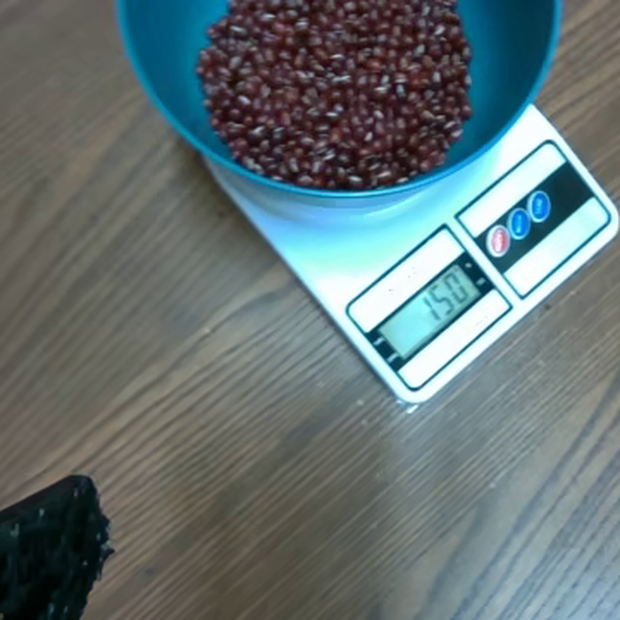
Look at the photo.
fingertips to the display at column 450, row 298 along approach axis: 18.6cm
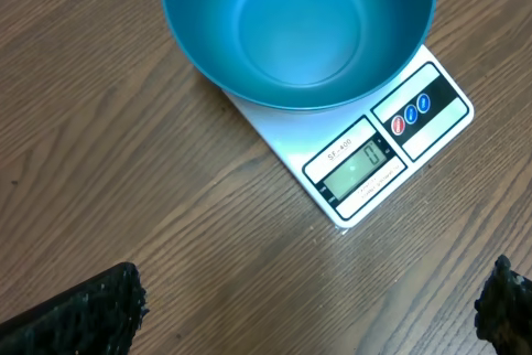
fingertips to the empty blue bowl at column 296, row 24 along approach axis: 22.3cm
